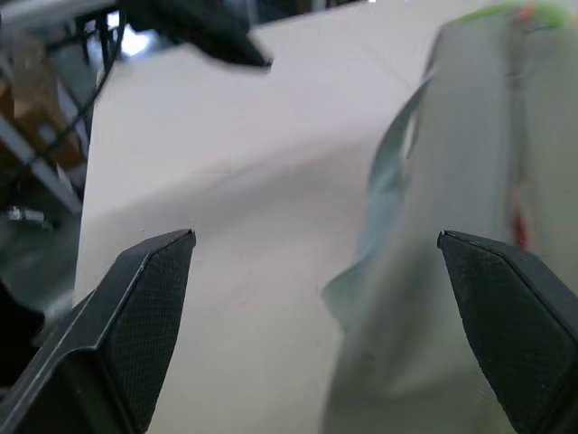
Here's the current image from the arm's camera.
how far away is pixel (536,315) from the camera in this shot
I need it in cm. Estimated at 6.4 cm.
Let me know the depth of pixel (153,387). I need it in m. Roughly 0.072 m.
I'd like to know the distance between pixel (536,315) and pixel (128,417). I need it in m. Straight line: 0.076 m.
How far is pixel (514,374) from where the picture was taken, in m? Somewhere near 0.071 m.
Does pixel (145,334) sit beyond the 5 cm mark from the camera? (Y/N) Y
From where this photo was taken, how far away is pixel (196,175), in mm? Estimated at 379 mm.
